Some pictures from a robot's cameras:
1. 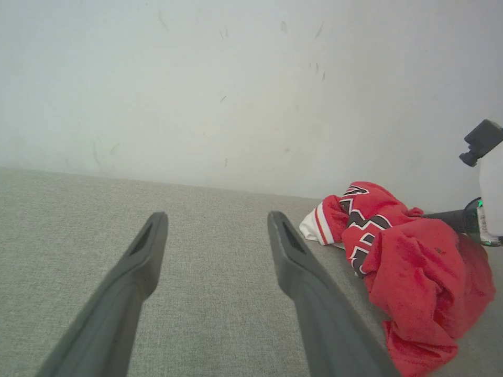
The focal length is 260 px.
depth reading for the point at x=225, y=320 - 21 centimetres
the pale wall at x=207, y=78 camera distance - 46 centimetres
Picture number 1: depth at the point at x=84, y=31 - 39 centimetres
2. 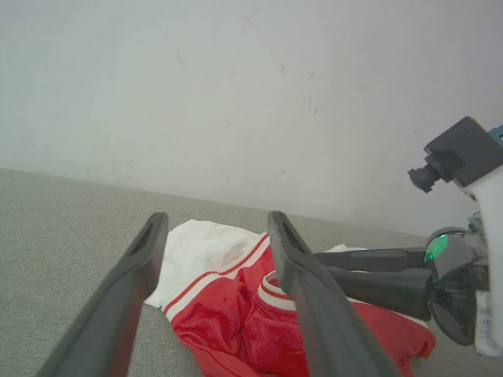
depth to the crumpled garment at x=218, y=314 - 21 centimetres
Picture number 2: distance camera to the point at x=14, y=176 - 38 centimetres
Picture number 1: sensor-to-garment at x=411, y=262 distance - 21 centimetres
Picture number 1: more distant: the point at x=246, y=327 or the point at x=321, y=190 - the point at x=321, y=190
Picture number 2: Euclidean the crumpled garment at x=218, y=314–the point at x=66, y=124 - 53 centimetres
